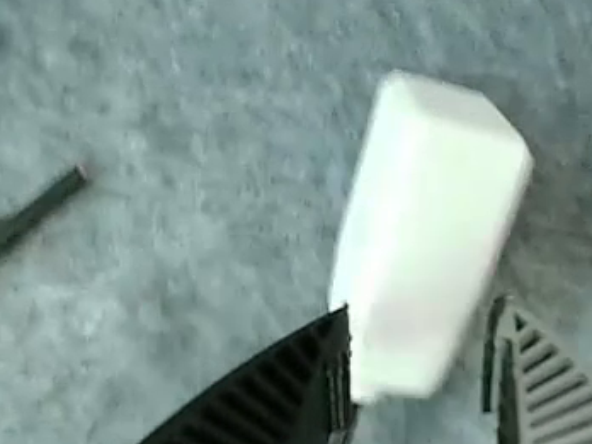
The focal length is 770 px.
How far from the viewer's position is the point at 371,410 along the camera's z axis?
6.43 inches

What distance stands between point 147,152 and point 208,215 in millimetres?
17

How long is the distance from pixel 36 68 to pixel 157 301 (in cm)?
5.2

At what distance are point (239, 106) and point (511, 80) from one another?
52 millimetres

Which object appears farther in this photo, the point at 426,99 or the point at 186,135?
the point at 186,135

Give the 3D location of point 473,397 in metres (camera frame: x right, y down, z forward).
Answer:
(0.037, 0.036, 0.156)

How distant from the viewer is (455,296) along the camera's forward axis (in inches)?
4.86

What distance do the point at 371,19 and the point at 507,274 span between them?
55 millimetres

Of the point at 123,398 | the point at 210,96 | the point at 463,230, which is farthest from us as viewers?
the point at 123,398

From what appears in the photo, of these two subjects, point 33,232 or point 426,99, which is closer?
point 426,99

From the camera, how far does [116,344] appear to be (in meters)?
0.174

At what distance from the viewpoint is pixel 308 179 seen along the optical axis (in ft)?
0.494

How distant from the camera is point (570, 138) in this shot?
0.443 ft

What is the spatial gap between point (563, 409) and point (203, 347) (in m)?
0.090

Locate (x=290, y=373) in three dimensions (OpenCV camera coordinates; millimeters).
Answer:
(-1, 22, 114)

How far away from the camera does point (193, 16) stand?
146 mm

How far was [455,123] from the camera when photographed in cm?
11.2

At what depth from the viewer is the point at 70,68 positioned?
156 mm

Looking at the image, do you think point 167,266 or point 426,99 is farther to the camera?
point 167,266

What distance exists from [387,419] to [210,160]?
6.6 centimetres

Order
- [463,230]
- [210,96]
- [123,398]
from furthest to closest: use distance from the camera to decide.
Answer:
[123,398] → [210,96] → [463,230]

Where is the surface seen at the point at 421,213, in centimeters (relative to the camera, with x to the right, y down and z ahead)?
(1.9, -0.1, 11.7)

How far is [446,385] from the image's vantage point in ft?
0.514
